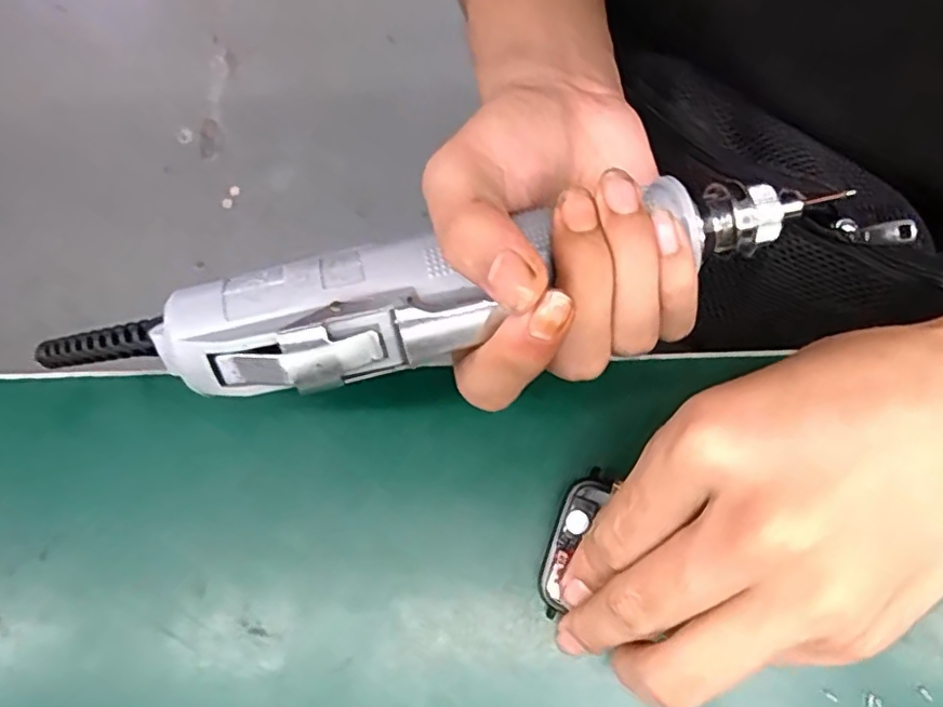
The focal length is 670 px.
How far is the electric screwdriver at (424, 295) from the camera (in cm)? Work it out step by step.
Opposite edges: (60, 364), (852, 190)
Physical size across the line of sight ≈ 24.4 cm
Size in pixels = √((852 - 60)² + (364 - 190)²) = 811 px
Depth = focal length · physical size / size in pixels = 670 · 24.4 / 811 = 20.2 cm
